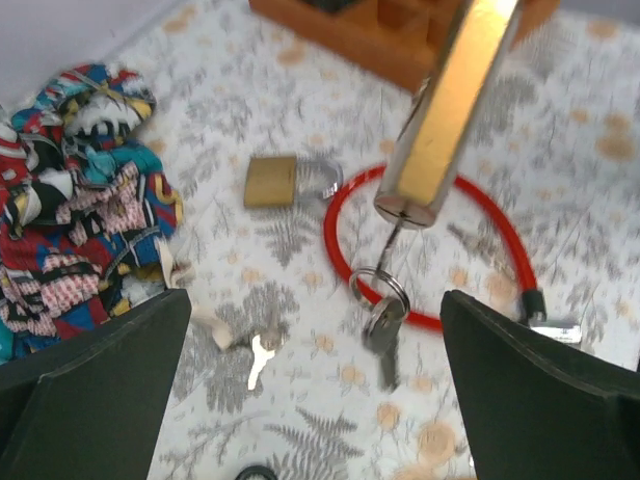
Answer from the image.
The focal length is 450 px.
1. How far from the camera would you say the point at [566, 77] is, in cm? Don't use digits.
Fifty-four centimetres
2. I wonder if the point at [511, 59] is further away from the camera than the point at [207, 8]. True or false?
False
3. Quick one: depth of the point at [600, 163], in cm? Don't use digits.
Forty-six centimetres
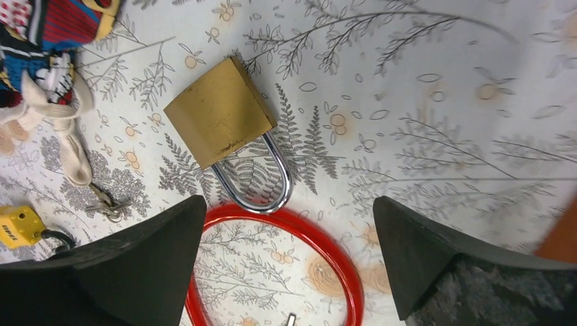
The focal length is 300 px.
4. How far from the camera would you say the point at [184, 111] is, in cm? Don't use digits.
Nineteen centimetres
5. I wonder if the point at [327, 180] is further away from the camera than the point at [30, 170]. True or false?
False
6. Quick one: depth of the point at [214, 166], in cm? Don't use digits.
Twenty-one centimetres
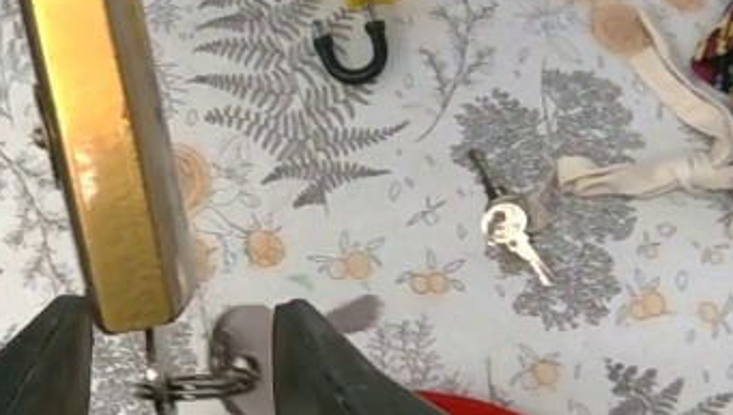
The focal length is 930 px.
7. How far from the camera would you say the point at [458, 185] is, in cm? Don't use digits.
Forty-six centimetres
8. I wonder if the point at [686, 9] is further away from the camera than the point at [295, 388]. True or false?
True
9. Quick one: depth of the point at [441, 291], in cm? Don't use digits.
Forty-four centimetres
